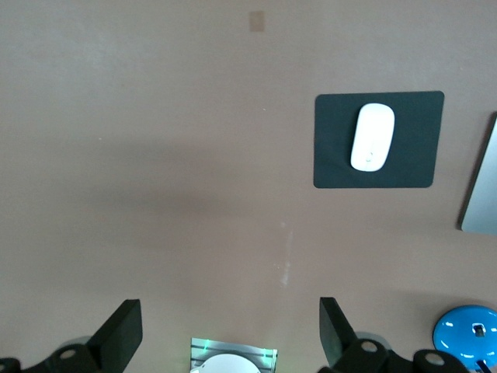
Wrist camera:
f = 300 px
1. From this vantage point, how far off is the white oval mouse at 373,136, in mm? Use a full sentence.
The depth of the white oval mouse at 373,136 is 494 millimetres.
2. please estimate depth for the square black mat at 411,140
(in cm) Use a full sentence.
The range from the camera to the square black mat at 411,140 is 50.6 centimetres.
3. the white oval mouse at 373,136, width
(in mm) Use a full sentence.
The white oval mouse at 373,136 is approximately 61 millimetres in width.
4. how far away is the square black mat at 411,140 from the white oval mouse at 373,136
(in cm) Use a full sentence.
In the real scene, the white oval mouse at 373,136 and the square black mat at 411,140 are separated by 7.0 centimetres, point to point.
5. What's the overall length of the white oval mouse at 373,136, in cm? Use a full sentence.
Based on the photo, the length of the white oval mouse at 373,136 is estimated at 11.2 centimetres.
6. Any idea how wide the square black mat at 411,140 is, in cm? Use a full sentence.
The physical width of the square black mat at 411,140 comes out to 20.7 centimetres.
